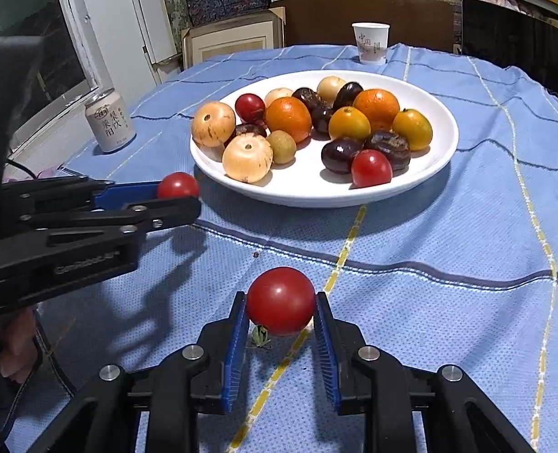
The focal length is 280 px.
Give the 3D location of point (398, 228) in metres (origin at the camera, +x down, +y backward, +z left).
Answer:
(0.001, -0.184, -0.084)

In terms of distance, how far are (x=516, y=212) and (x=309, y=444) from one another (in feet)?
0.737

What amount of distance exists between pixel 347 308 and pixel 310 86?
293mm

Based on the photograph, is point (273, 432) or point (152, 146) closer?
point (273, 432)

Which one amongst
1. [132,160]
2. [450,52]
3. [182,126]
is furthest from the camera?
[450,52]

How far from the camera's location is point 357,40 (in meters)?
0.443

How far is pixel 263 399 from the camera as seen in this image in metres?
0.121

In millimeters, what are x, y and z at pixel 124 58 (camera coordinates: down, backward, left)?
(-898, -1132, 825)

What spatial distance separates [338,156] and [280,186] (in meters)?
0.052

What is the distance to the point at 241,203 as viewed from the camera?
0.749ft

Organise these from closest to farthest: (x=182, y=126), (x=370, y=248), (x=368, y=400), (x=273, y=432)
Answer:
(x=368, y=400) → (x=273, y=432) → (x=370, y=248) → (x=182, y=126)

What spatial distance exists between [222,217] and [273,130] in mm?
93

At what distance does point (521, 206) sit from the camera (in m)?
0.172

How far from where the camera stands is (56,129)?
950mm

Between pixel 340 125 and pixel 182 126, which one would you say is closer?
pixel 340 125

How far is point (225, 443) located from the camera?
0.105 meters

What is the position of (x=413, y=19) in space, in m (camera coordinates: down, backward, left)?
(-0.943, -0.903, -0.606)

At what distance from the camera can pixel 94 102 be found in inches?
12.47

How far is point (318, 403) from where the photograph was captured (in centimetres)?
11.5

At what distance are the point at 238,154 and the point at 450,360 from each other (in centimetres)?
19.7

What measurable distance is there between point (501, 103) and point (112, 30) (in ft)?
5.303

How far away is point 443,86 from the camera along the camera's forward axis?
0.361 meters

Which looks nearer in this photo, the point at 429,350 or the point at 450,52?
the point at 429,350
